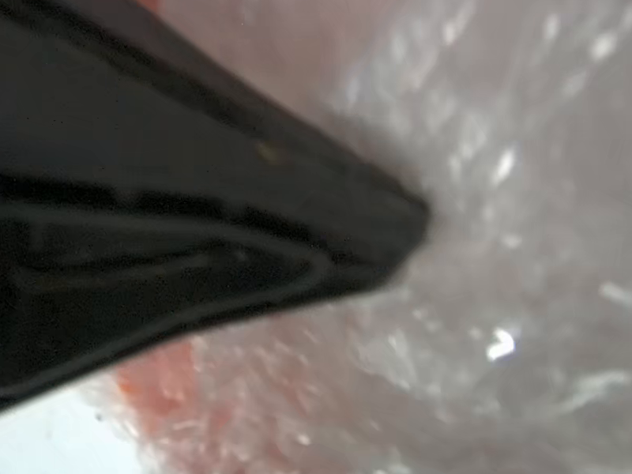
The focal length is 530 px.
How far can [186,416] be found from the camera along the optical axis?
0.123m

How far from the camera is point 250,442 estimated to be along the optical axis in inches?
4.68

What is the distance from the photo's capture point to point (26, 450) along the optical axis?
13.4cm

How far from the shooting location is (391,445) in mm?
112

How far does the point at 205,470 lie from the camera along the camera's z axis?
4.76 inches

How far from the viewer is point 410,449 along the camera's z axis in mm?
111
